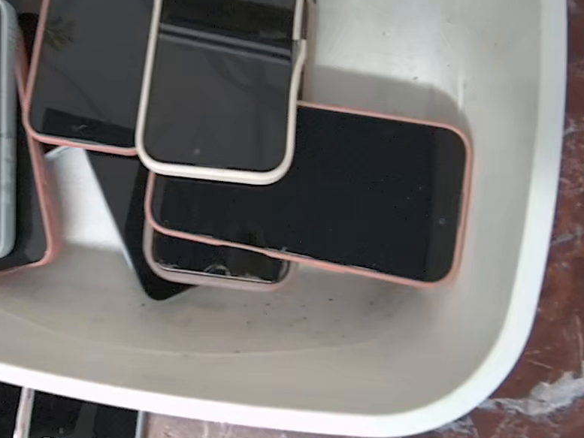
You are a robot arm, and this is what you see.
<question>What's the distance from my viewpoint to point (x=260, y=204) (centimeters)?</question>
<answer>~26 cm</answer>
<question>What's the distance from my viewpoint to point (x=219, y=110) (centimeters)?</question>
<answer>~25 cm</answer>
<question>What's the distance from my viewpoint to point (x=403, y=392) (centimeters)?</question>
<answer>~23 cm</answer>
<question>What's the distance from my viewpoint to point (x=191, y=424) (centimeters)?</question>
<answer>~31 cm</answer>
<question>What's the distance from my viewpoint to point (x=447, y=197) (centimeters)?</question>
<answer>~27 cm</answer>
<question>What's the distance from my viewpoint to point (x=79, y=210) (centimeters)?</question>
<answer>~30 cm</answer>
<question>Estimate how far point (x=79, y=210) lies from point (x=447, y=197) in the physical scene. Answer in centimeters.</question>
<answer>~21 cm</answer>
